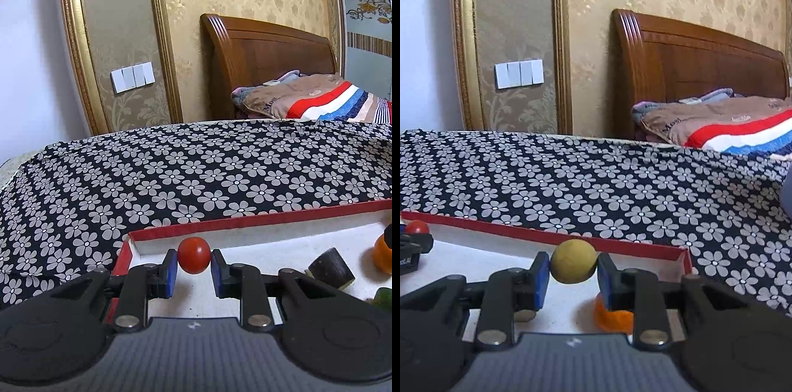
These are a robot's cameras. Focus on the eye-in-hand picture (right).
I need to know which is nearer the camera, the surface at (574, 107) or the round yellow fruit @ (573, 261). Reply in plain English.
Should be the round yellow fruit @ (573, 261).
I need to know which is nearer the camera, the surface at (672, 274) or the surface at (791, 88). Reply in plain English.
Should be the surface at (672, 274).
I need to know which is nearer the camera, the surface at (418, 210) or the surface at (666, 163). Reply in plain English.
Should be the surface at (418, 210).
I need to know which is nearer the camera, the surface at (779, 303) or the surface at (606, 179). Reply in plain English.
Should be the surface at (779, 303).
